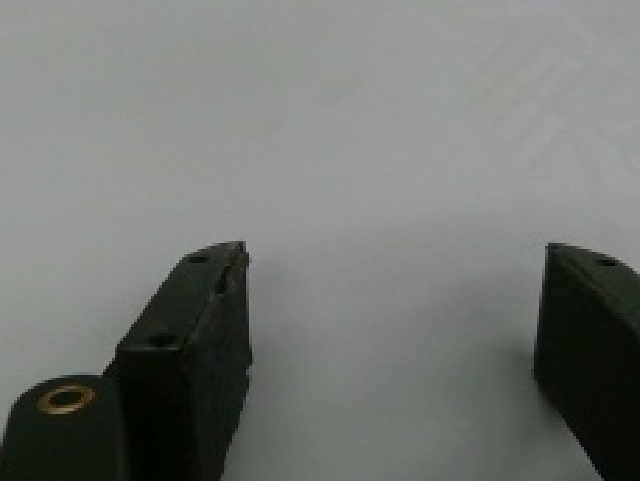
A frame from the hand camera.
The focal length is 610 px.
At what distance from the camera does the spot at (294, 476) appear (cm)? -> about 10 centimetres
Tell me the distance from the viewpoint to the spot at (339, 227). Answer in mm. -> about 130 millimetres
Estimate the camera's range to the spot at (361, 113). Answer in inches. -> about 6 inches
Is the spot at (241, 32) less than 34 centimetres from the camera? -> yes
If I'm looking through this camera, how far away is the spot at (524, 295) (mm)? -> about 119 millimetres
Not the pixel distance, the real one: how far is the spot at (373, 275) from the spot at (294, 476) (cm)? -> about 4 centimetres
